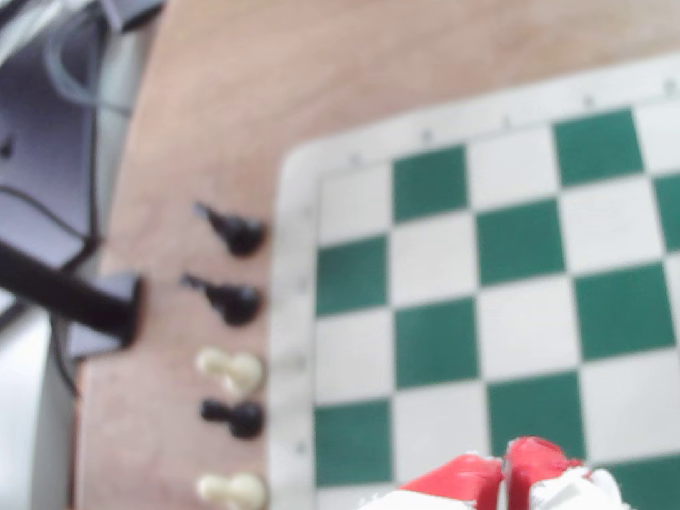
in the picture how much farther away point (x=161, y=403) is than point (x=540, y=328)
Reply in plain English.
Just about 8.4 cm.
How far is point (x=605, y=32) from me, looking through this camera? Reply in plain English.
The camera is 33.1 cm from point (x=605, y=32).
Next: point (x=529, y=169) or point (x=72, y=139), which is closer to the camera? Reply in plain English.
Point (x=529, y=169).
